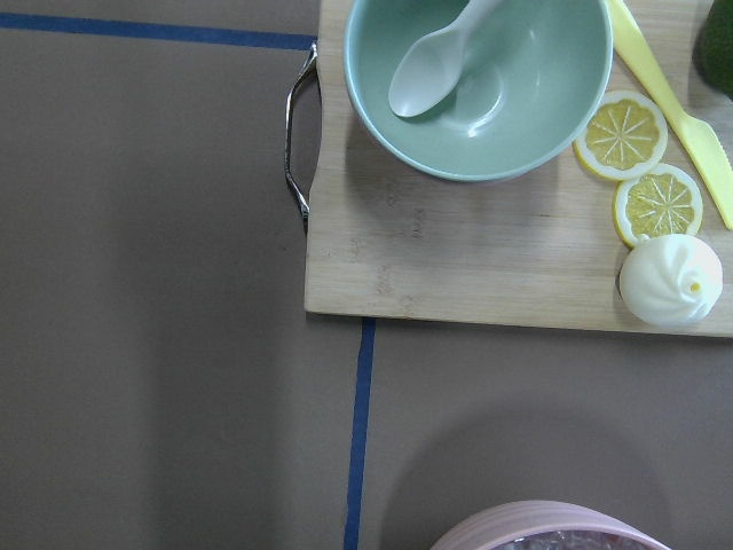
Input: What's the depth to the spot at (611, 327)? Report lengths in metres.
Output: 0.35 metres
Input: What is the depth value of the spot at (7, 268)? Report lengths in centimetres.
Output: 35 centimetres
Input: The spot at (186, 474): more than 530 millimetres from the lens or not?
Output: No
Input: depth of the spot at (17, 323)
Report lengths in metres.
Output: 0.36 metres
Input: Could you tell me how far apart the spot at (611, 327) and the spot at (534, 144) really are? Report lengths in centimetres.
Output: 14 centimetres
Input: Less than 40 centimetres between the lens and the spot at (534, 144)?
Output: Yes
